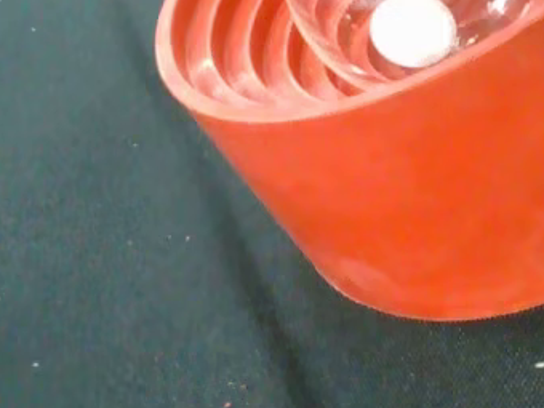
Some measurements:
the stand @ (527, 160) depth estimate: 13.3 cm
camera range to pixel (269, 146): 14.2 cm
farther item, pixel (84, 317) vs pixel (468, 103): pixel (84, 317)
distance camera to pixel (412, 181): 13.5 cm
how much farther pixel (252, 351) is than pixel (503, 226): 3.9 cm
